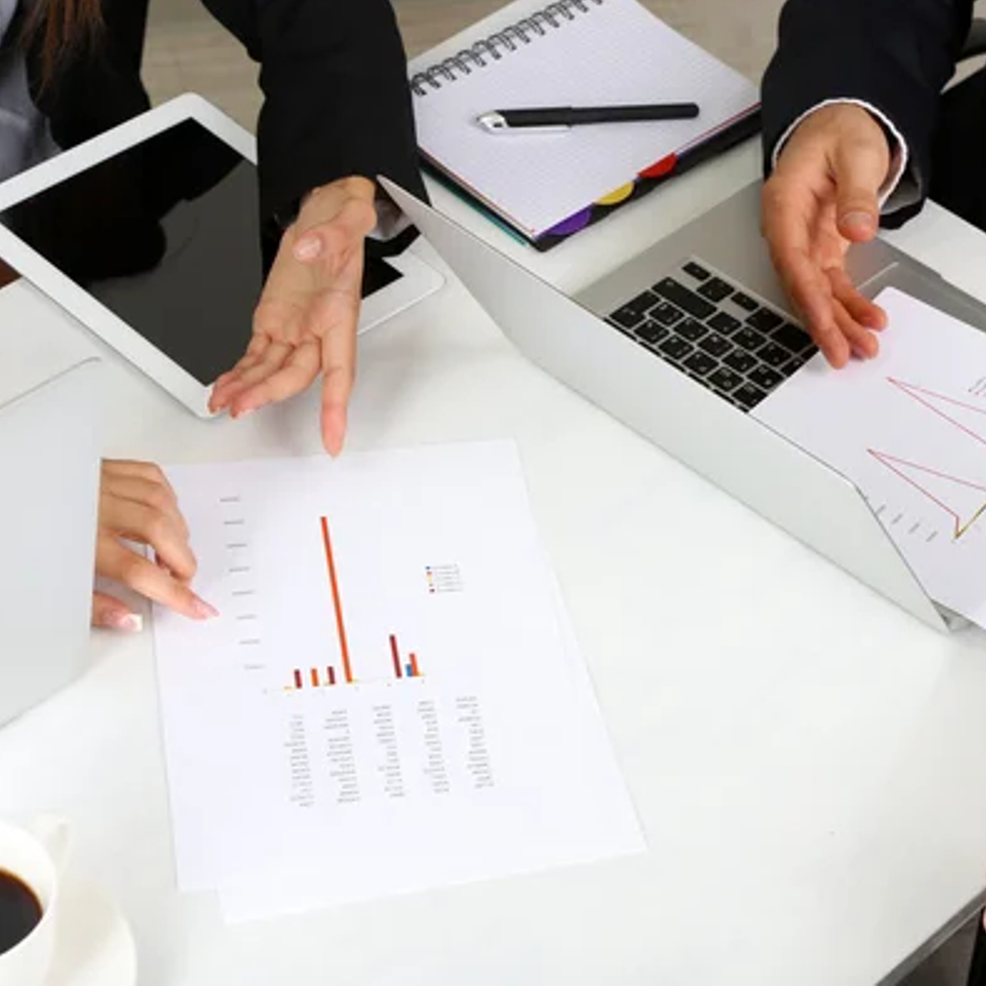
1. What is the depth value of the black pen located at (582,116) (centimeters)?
Estimated at 152.5 centimeters.
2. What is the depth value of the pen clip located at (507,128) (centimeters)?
Estimated at 151.8 centimeters.
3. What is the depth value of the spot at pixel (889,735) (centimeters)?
Estimated at 128.2 centimeters.
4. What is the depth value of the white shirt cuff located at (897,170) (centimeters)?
Estimated at 150.1 centimeters.
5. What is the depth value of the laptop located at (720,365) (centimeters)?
Estimated at 142.4 centimeters.
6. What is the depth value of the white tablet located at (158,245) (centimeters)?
Estimated at 144.5 centimeters.
